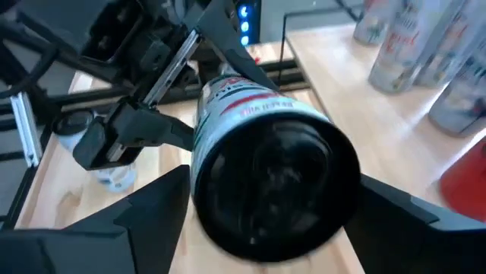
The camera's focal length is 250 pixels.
Operator: For the red can at (463, 180), the stationary target, which direction must the white can at (117, 178) be moved horizontally in the image?
(A) left
(B) right
Robot: (B)
Operator: Which direction, right or left, gets the red can at (463, 180) over to the dark lid at (71, 122)?
(A) left
(B) right
Robot: (A)
Operator: In the camera image, is the red can at (463, 180) up or down from the dark lid at (71, 122)?
(A) up
(B) down
Robot: (B)
Operator: In terms of distance from the camera, is the red can at (463, 180) closer or farther than the white can at (117, 178)?
(A) closer
(B) farther
Robot: (A)
Operator: Considering only vertical motion in the image, which direction moves the gripper away from the white can at (117, 178)?
(A) down
(B) up
Robot: (B)
